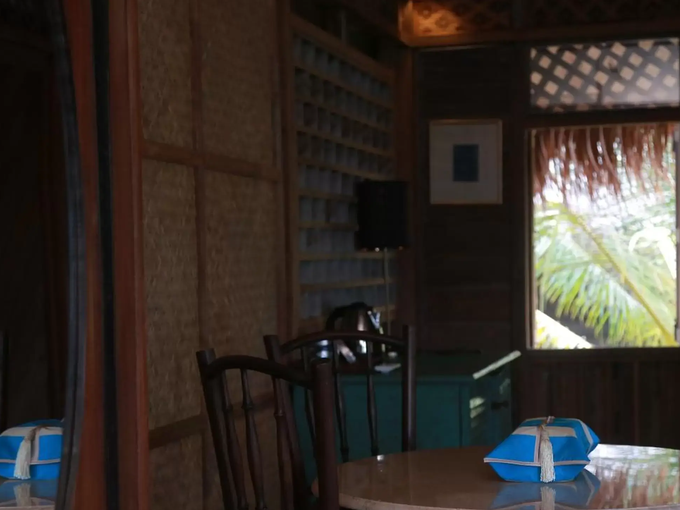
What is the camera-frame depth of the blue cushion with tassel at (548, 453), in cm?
233.0
